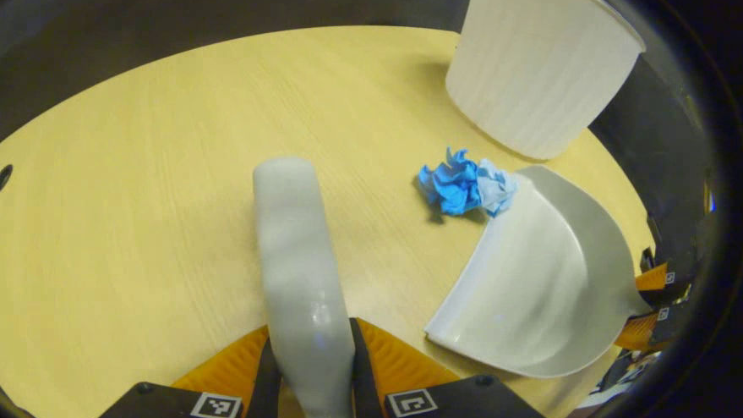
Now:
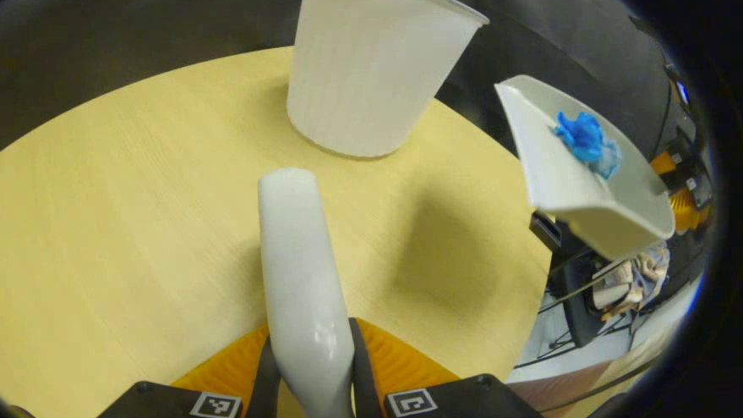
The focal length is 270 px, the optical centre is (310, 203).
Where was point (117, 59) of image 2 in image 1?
[143, 42]
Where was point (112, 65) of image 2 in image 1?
[138, 47]
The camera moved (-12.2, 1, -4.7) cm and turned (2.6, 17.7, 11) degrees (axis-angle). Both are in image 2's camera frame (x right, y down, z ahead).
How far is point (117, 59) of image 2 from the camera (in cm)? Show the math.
Same point in image 1: (143, 42)
Lens distortion: too large to triangulate
Estimated depth ≈ 24.2 cm
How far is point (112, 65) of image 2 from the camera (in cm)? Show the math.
Same point in image 1: (138, 47)
Lens distortion: too large to triangulate
Estimated depth ≈ 24.3 cm
